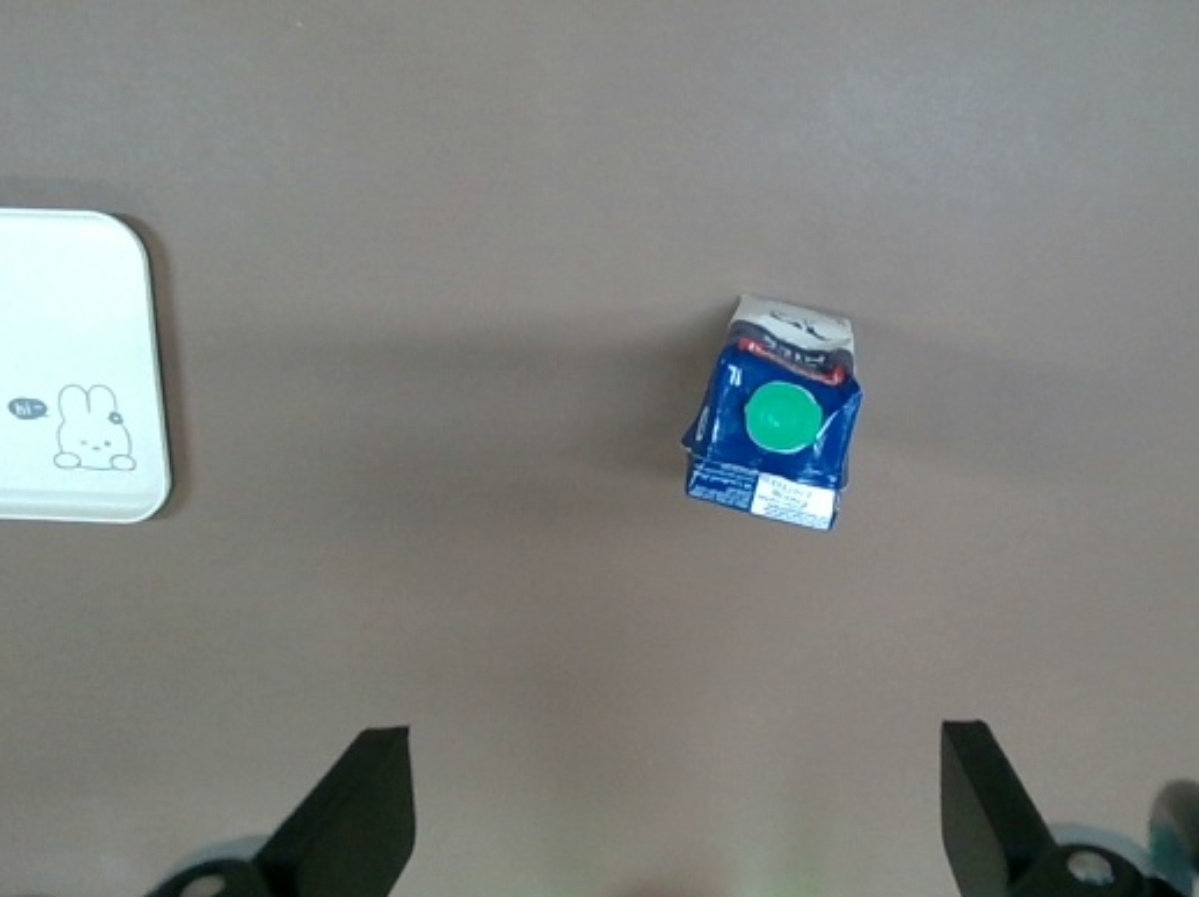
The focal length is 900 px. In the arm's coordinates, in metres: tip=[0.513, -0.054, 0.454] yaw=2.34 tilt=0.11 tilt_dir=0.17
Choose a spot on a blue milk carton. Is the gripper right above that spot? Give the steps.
Blue milk carton: pixel (768, 436)
Where the gripper would land: (740, 426)
Error right in the image ≈ 0.013 m
Error up in the image ≈ -0.003 m
Image right, in the arm's axes = (cos(yaw), sin(yaw)) = (cos(2.34), sin(2.34)) = (-0.696, 0.718)
Image up, in the arm's axes = (-sin(yaw), cos(yaw)) = (-0.718, -0.696)
Move = error right * image right + error up * image up = 0.013 * (-0.696, 0.718) + (-0.003) * (-0.718, -0.696) = (-0.007, 0.011) m
New position = tip + move = (0.513, -0.054) + (-0.007, 0.011) = (0.506, -0.043) m
Distance to move = sqrt((-0.007)^2 + 0.011^2) = 0.013 m
Lined up (within 0.02 m)? 0.013 < 0.02, so yes
